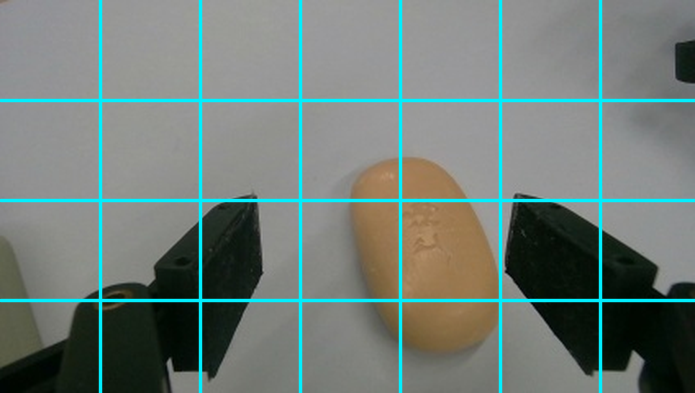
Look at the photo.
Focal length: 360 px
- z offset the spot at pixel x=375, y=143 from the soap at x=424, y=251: 6 cm
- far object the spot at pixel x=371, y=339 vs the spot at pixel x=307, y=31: the spot at pixel x=307, y=31
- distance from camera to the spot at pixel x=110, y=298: 7 cm
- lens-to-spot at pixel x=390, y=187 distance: 16 cm
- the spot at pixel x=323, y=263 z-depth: 17 cm
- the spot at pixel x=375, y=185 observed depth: 17 cm
